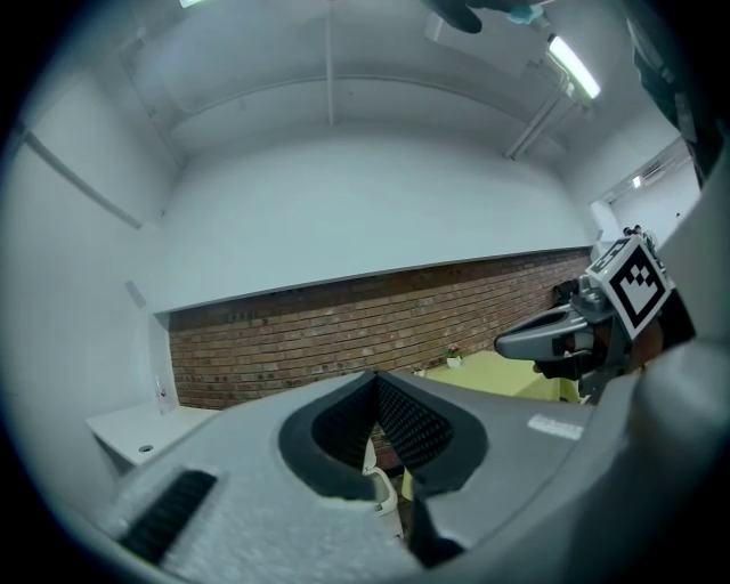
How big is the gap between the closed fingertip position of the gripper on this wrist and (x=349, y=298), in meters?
0.993

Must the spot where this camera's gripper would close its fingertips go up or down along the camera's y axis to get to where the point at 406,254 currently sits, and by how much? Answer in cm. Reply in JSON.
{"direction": "up", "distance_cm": 26.6}

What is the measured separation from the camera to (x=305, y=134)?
3.989 ft

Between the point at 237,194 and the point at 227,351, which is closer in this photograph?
the point at 227,351

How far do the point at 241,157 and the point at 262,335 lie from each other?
5.078ft

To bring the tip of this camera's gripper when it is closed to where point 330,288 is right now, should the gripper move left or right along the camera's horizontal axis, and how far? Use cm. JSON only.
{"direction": "left", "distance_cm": 25.4}

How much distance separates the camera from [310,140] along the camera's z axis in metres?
1.200

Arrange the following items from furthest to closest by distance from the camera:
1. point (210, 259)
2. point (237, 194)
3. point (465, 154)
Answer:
point (465, 154) > point (237, 194) > point (210, 259)

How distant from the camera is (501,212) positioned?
4.133ft

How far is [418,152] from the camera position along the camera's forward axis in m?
1.295

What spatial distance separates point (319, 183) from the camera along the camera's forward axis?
1.105m

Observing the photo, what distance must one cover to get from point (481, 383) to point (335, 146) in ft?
6.276

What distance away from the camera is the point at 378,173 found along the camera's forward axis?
1177mm

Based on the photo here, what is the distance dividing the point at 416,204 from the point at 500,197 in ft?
3.203

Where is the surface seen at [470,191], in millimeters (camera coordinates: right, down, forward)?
(899, -861, 1263)

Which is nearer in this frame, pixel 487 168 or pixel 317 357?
pixel 317 357

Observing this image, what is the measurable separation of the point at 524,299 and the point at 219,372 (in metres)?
2.482

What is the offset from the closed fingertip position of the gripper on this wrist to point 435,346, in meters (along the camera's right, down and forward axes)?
(0.439, 0.330, 0.964)

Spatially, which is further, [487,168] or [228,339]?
[487,168]

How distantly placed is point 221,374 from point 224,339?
0.248 meters

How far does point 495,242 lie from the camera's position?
1.167 meters

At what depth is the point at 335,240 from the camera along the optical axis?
3.347 ft

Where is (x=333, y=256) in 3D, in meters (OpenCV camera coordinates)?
(-0.204, -0.195, 0.996)

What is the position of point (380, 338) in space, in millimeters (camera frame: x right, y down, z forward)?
(77, 311, 1056)

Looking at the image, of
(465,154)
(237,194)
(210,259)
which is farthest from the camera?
(465,154)

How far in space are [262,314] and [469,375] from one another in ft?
4.171

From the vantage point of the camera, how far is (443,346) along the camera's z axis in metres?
1.078
